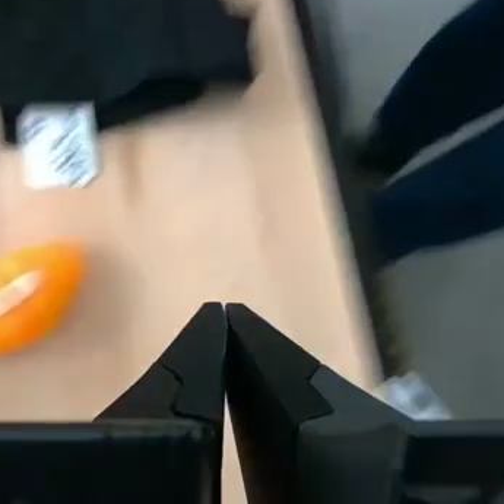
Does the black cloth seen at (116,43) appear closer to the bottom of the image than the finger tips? no
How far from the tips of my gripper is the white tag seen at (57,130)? approximately 186 mm
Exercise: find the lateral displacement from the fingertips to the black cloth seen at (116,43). 52 mm to the left
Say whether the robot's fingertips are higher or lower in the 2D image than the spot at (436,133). lower
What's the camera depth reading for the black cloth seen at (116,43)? approximately 268 mm
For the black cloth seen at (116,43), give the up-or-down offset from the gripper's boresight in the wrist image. 72 mm up
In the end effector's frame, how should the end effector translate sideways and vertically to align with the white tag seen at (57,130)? 81 mm to the left, 26 mm up
